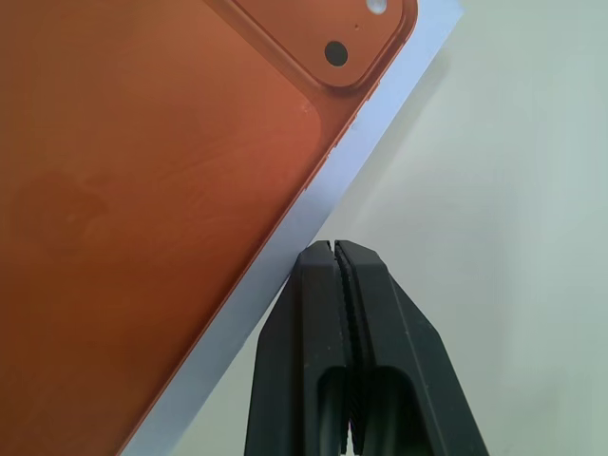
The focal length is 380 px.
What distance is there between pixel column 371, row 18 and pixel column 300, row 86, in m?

0.027 m.

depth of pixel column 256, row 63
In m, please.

0.093 m.

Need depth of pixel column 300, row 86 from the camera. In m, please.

0.094 m.

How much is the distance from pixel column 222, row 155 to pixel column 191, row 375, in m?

0.051 m.

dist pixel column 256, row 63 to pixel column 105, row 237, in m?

0.055 m.

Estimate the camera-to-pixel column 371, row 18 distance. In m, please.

0.098 m.

